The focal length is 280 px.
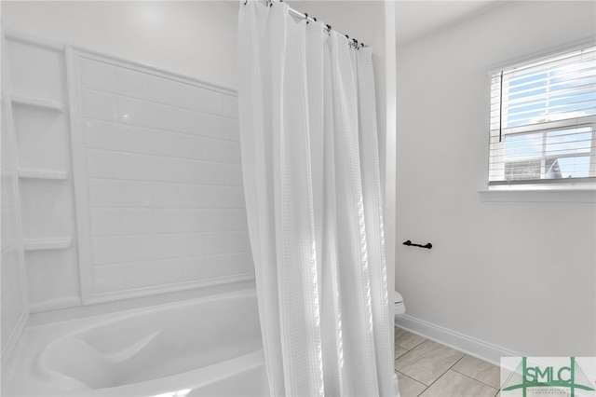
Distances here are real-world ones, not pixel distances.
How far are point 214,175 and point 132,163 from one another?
47 centimetres

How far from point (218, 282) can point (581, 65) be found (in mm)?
2592

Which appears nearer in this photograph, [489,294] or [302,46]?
[302,46]

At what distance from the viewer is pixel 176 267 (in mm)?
1714

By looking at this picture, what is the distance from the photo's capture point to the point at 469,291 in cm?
206

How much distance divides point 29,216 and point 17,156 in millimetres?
281

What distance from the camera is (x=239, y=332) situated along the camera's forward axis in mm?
1753

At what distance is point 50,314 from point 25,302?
135 millimetres

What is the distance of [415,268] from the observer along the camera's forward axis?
7.81 ft

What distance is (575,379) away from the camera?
5.38 ft

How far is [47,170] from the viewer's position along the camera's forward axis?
1338 mm

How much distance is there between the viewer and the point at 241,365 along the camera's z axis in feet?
3.39

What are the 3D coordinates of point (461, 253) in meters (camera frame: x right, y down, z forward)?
(1.23, 0.42, 2.10)

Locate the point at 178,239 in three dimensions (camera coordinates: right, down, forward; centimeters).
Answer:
(-74, 25, 172)

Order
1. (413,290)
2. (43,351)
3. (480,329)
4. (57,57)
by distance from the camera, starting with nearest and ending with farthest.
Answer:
(43,351)
(57,57)
(480,329)
(413,290)

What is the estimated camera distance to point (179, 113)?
5.67ft

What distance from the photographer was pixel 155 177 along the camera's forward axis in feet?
5.38

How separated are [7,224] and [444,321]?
2679mm

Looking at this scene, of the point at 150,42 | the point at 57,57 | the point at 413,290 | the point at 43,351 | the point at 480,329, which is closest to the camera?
the point at 43,351

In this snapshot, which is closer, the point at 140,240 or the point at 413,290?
the point at 140,240

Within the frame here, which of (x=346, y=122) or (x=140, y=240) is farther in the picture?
(x=140, y=240)

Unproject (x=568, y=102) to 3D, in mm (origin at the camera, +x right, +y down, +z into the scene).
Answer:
(1631, -575, 1686)

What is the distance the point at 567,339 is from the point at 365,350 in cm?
137
